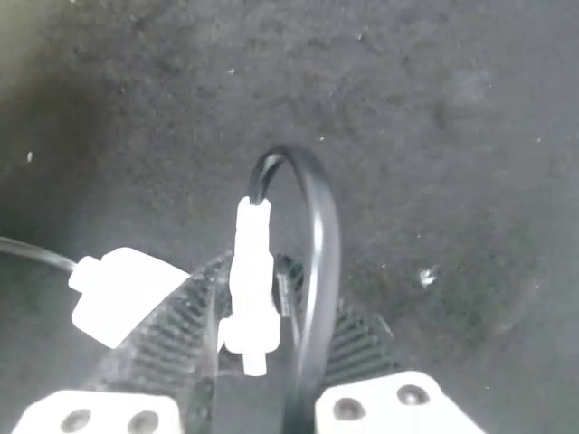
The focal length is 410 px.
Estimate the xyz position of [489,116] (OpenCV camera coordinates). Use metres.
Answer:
(0.083, -0.039, 0.168)

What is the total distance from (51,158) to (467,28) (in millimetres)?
167

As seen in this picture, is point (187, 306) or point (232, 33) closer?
point (187, 306)

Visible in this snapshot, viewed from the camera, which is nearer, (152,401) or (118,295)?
(152,401)

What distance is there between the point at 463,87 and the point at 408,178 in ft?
0.14

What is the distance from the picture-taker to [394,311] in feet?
0.55

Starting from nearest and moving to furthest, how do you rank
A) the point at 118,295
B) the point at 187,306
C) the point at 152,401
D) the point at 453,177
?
the point at 152,401
the point at 187,306
the point at 118,295
the point at 453,177

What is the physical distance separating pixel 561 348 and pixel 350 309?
0.14 metres

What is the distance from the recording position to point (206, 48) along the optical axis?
153 millimetres

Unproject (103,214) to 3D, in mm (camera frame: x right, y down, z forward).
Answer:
(-67, 1, 153)

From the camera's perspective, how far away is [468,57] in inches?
6.50

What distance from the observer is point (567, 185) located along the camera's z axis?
0.571 ft

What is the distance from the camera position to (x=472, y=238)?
17.0 cm

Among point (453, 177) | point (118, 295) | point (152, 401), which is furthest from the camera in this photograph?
point (453, 177)

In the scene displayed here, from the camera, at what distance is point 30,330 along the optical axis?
15.3cm

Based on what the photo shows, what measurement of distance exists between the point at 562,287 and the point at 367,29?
136 millimetres

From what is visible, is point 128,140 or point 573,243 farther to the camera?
point 573,243

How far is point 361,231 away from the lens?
0.540 ft

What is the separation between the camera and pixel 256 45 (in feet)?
0.51

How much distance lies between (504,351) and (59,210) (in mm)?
187

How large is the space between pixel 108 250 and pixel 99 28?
81mm

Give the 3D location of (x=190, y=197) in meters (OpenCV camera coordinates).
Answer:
(-0.036, -0.005, 0.157)

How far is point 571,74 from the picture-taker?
0.561 feet
